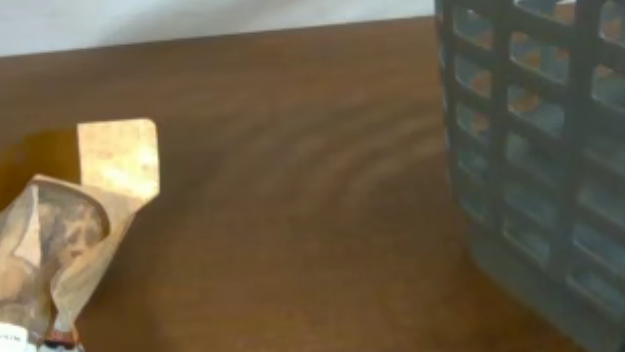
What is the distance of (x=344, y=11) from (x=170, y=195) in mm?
293

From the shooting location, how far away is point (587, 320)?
0.291m

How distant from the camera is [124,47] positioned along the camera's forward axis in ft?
1.978

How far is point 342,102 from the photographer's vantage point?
1.643ft

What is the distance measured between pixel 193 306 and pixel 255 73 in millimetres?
257

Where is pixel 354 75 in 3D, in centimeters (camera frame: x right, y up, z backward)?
(3.4, 8.2, -53.5)

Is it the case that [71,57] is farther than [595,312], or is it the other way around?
[71,57]

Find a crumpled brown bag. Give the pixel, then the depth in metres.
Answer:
(21, 241), 0.311 metres

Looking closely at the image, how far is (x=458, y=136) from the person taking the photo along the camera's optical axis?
11.85 inches

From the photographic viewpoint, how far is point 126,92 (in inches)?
20.86

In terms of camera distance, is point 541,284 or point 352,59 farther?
point 352,59

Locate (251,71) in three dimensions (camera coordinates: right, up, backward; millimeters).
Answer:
(-52, 89, -550)

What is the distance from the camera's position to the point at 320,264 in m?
0.360

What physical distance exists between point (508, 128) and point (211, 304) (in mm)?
171

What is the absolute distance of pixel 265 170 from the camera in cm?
43.1

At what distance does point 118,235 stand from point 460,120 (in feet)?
0.599

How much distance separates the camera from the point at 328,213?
39.3cm

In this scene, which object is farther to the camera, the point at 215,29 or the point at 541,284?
the point at 215,29
